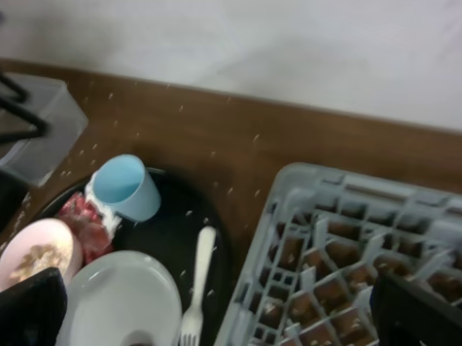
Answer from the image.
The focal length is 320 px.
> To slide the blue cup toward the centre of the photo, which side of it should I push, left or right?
Left
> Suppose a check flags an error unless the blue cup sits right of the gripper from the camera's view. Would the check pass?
No
